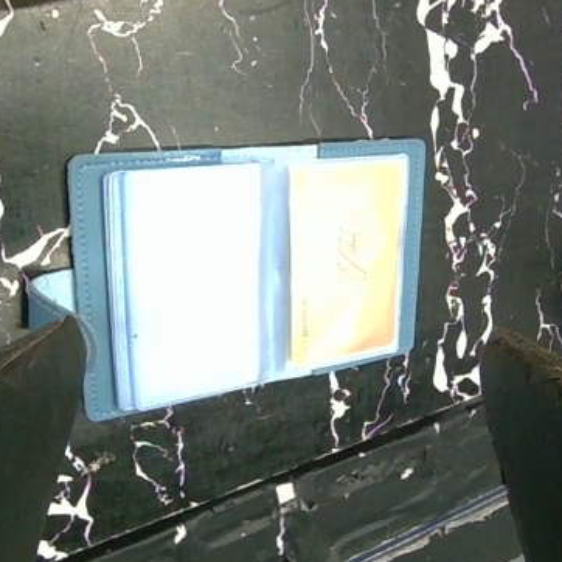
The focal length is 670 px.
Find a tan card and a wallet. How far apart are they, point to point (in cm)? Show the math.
Tan card: pixel (346, 193), depth ≈ 28.8 cm
Wallet: pixel (238, 286), depth ≈ 27.1 cm
Offset in the image plane ≈ 6.0 cm
Depth offset = 28.8 − 27.1 = 1.7 cm
Distance = √(offset in the image plane² + depth offset²) = √(6.0² + 1.7²) = 6.2 cm
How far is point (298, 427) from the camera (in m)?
0.32
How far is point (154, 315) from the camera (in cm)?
25.6
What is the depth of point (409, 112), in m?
0.30
